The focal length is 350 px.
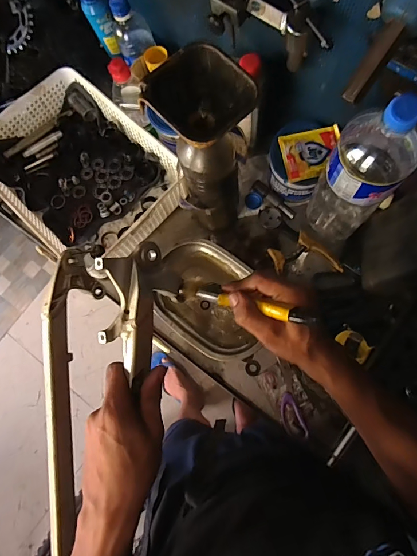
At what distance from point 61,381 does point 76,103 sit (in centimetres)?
50.9

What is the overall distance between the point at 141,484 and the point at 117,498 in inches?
0.87

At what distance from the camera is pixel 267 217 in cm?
61.0

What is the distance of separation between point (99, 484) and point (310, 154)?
1.642 feet

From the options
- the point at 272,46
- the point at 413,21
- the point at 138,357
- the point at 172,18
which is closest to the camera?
the point at 413,21

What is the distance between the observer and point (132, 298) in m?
0.36

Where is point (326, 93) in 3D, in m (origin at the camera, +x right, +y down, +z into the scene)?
(0.174, -0.271, 0.489)

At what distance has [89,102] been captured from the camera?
0.65 metres

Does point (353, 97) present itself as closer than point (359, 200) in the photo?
Yes

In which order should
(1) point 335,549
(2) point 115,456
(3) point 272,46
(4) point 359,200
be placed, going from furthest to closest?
(3) point 272,46
(4) point 359,200
(2) point 115,456
(1) point 335,549

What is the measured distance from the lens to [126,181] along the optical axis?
64.4 centimetres

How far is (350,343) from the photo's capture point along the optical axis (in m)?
0.53

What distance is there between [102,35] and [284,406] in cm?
71.9

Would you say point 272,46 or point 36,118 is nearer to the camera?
point 272,46

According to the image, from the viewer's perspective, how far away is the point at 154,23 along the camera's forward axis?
582mm

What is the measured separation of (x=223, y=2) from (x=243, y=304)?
1.200ft

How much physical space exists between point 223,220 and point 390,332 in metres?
0.31

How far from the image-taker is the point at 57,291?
46.7cm

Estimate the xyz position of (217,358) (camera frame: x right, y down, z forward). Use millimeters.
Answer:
(16, 127, 560)

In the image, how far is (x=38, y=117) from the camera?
64.5 centimetres

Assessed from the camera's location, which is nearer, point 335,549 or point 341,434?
point 335,549

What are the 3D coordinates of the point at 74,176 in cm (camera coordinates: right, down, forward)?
(-24.9, -19.2, 64.6)

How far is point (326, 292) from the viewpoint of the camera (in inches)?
22.16
